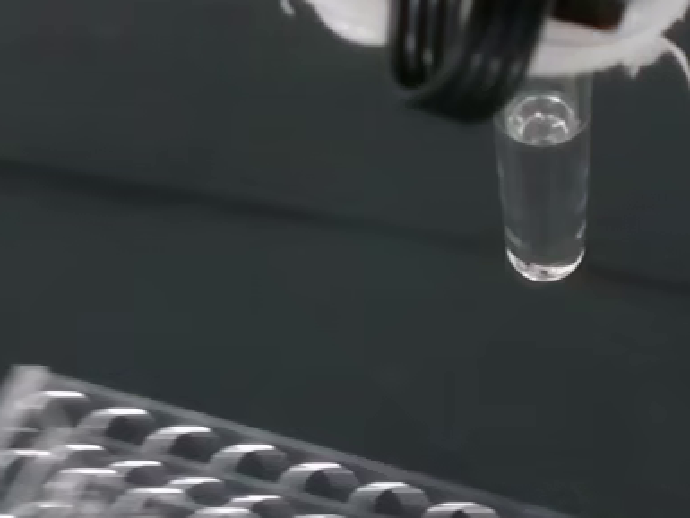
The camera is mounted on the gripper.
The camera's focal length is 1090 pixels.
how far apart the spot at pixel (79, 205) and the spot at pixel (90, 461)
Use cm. 15.7
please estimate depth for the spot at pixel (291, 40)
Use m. 0.630
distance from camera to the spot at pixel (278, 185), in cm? 55.1
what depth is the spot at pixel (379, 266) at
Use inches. 20.3
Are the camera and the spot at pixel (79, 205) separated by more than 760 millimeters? No
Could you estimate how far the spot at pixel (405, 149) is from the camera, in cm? 56.9
